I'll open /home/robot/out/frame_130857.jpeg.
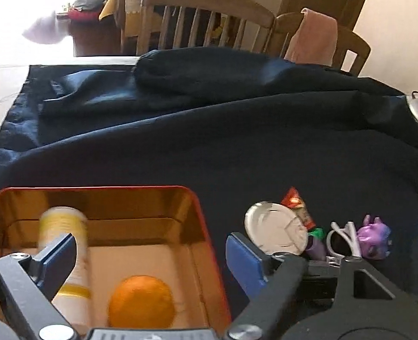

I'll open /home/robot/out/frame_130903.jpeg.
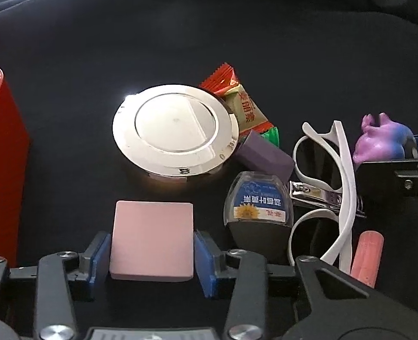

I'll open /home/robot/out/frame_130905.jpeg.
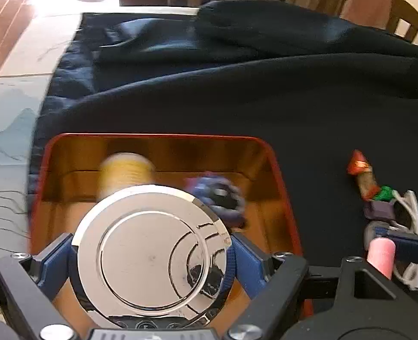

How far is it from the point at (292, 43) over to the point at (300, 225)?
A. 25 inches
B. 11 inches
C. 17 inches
B

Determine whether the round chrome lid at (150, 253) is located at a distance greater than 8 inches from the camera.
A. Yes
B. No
B

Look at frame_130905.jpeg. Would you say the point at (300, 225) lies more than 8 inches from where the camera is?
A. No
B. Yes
B

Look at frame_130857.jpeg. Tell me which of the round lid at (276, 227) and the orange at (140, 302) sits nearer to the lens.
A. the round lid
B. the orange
B

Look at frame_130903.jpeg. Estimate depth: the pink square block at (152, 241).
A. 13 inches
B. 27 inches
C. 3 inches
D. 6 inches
D

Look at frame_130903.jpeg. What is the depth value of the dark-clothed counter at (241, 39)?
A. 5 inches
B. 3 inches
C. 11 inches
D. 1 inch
C

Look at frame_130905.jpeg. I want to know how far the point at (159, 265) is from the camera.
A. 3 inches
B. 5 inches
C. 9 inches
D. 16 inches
B

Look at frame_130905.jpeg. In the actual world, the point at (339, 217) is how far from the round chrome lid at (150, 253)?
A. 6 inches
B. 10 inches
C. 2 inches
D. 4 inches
B

